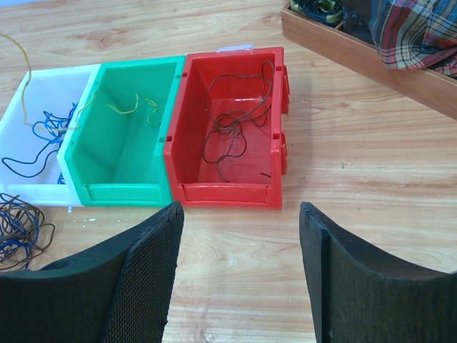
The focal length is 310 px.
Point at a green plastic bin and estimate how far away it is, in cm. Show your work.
Position in the image: (113, 157)
Edges: (115, 205), (129, 61)
Size in pixels = sqrt((129 - 115)^2 + (205 - 61)^2) = 145 px
True size ≈ 18.2 cm
Distance from the camera = focal length * true size / size in pixels = 310 * 18.2 / 145 = 38.9 cm
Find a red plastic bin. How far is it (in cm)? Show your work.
Position in the image: (224, 86)
Edges: (223, 205), (229, 52)
Size in pixels = sqrt((229 - 223)^2 + (205 - 52)^2) = 153 px
True size ≈ 18.0 cm
Distance from the camera = focal length * true size / size in pixels = 310 * 18.0 / 153 = 36.5 cm
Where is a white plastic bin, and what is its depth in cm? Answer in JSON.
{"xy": [58, 86], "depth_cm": 43.4}
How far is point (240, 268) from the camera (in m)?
0.327
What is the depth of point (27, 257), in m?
0.379
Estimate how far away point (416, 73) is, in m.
0.347
